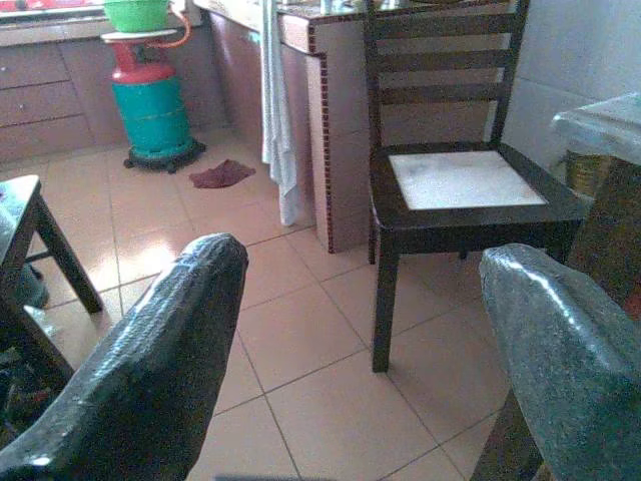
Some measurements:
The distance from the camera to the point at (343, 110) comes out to 106.5 cm.
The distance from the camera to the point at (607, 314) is 6.7 cm.
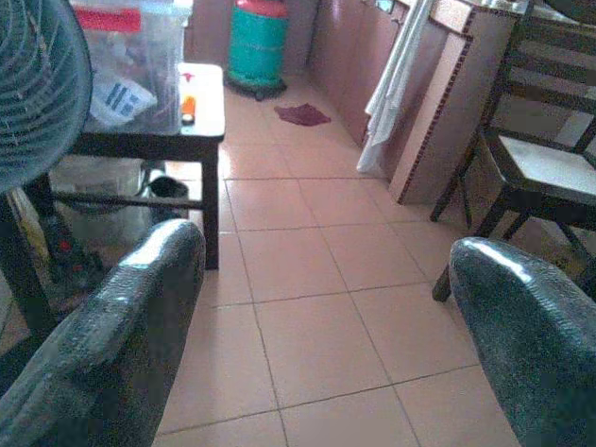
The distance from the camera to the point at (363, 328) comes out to 99.3 cm.
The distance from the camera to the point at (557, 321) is 6.3 cm.
